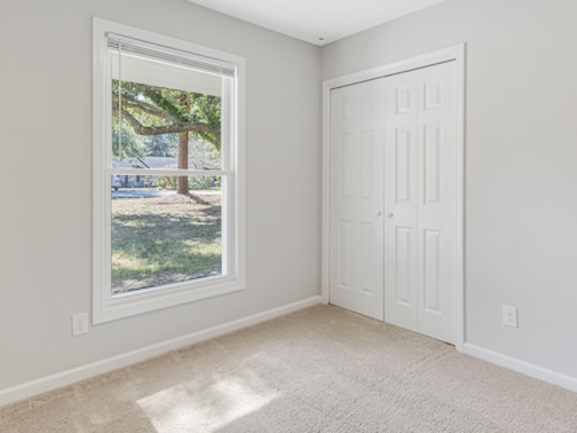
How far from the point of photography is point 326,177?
11.8 feet

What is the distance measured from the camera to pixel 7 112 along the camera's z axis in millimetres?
2074

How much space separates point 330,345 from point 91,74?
2384mm

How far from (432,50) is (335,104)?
1020 millimetres

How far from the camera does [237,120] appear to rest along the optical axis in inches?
119

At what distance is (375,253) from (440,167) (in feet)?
3.03

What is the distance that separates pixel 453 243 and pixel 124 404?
2.26 meters

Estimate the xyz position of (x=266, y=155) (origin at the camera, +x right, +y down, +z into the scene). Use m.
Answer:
(-0.18, -0.52, 3.22)

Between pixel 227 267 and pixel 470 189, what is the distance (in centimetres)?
192

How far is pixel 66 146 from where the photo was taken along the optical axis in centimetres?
226

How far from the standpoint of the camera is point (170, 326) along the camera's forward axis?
276 centimetres

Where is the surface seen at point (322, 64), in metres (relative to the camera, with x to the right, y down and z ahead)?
(0.33, -1.45, 3.55)

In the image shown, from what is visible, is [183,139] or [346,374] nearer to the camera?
[346,374]

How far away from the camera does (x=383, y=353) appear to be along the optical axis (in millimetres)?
2665

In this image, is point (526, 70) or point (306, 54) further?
point (306, 54)

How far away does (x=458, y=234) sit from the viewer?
2.62 m

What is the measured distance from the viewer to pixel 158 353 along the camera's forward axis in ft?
8.84

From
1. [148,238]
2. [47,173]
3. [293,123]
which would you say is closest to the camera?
[47,173]

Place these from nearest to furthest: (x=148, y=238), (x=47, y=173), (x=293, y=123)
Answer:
(x=47, y=173) < (x=148, y=238) < (x=293, y=123)

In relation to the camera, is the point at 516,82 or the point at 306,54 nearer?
the point at 516,82

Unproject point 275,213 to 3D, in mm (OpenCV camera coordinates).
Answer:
(-101, -36, 3323)

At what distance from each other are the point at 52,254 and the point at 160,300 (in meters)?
0.74

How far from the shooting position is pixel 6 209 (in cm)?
210
